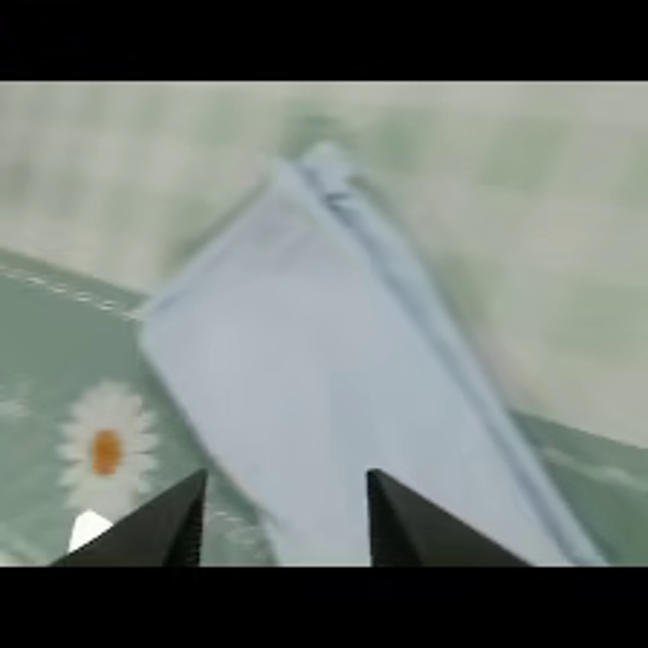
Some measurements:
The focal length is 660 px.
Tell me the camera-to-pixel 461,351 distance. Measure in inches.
15.6 in.

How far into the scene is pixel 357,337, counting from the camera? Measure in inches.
16.9 in.

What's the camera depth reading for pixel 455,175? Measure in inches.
15.2 in.

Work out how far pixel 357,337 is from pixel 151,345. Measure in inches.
7.2 in.

